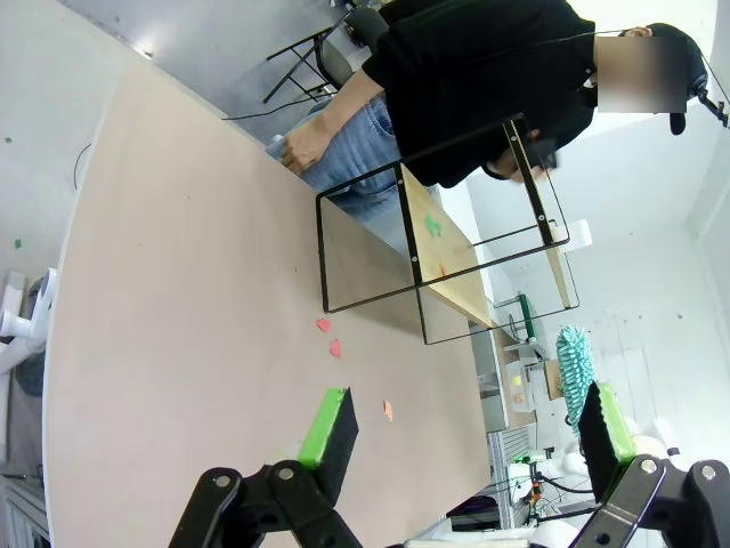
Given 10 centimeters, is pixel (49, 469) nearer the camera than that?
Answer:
Nope
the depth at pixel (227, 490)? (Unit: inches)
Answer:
3.5 inches
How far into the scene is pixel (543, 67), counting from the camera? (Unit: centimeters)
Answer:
75.8 centimeters
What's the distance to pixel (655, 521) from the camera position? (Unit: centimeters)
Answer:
7.7 centimeters
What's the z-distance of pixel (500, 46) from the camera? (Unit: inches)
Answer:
29.3 inches
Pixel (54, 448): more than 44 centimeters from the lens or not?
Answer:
Nope
